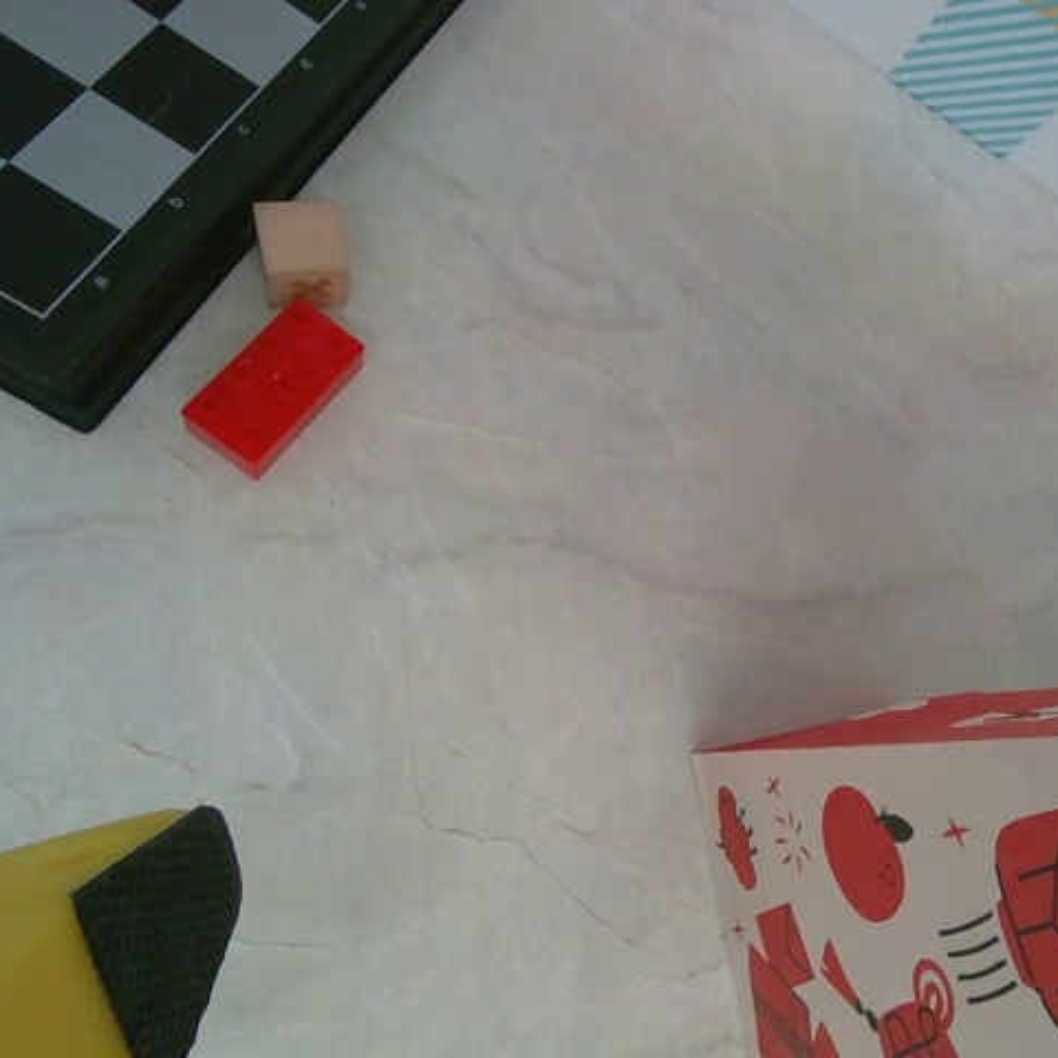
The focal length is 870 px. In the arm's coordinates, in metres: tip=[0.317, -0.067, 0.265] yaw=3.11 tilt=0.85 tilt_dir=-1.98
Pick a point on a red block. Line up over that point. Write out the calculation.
Red block: at (272, 391)
Where the gripper would land: (389, 831)
Error right in the image ≈ -0.057 m
Error up in the image ≈ 0.154 m
Image right, in the arm's axes = (cos(yaw), sin(yaw)) = (cos(3.11), sin(3.11)) = (-1.000, 0.032)
Image up, in the arm's axes = (-sin(yaw), cos(yaw)) = (-0.032, -1.000)
Move = error right × image right + error up × image up = -0.057 × (-1.000, 0.032) + 0.154 × (-0.032, -1.000) = (0.052, -0.156) m
Goal = tip + move = (0.317, -0.067) + (0.052, -0.156) = (0.369, -0.223) m
Distance to move = √(0.052² + (-0.156)²) = 0.164 m
Lined up before the move (within 0.02 m)? 0.164 ≥ 0.02, so no
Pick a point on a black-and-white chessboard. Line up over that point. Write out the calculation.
Black-and-white chessboard: at (128, 126)
Where the gripper would land: (389, 831)
Error right in the image ≈ -0.114 m
Error up in the image ≈ 0.237 m
Image right, in the arm's axes = (cos(yaw), sin(yaw)) = (cos(3.11), sin(3.11)) = (-1.000, 0.032)
Image up, in the arm's axes = (-sin(yaw), cos(yaw)) = (-0.032, -1.000)
Move = error right × image right + error up × image up = -0.114 × (-1.000, 0.032) + 0.237 × (-0.032, -1.000) = (0.106, -0.241) m
Goal = tip + move = (0.317, -0.067) + (0.106, -0.241) = (0.423, -0.308) m
Distance to move = √(0.106² + (-0.241)²) = 0.263 m
Lined up before the move (within 0.02 m)? 0.263 ≥ 0.02, so no
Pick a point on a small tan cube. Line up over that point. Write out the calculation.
Small tan cube: at (300, 232)
Where the gripper would land: (389, 831)
Error right in the image ≈ -0.054 m
Error up in the image ≈ 0.214 m
Image right, in the arm's axes = (cos(yaw), sin(yaw)) = (cos(3.11), sin(3.11)) = (-1.000, 0.032)
Image up, in the arm's axes = (-sin(yaw), cos(yaw)) = (-0.032, -1.000)
Move = error right × image right + error up × image up = -0.054 × (-1.000, 0.032) + 0.214 × (-0.032, -1.000) = (0.047, -0.216) m
Goal = tip + move = (0.317, -0.067) + (0.047, -0.216) = (0.364, -0.283) m
Distance to move = √(0.047² + (-0.216)²) = 0.221 m
Lined up before the move (within 0.02 m)? 0.221 ≥ 0.02, so no
